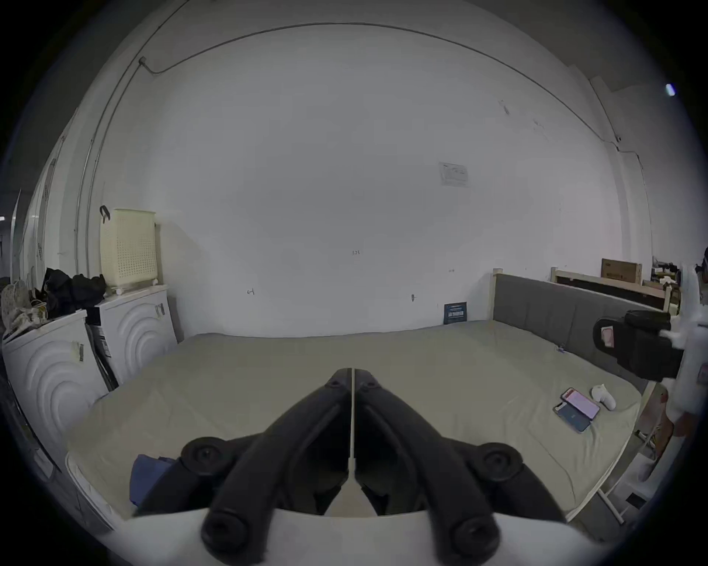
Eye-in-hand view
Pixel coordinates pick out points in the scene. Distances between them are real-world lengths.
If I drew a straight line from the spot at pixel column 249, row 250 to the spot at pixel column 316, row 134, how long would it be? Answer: 81.2 centimeters
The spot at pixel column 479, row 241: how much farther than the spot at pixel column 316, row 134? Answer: 19.5 centimeters
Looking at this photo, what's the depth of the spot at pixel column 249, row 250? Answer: 112.0 centimeters
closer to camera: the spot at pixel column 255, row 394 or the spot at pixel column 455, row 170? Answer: The spot at pixel column 255, row 394
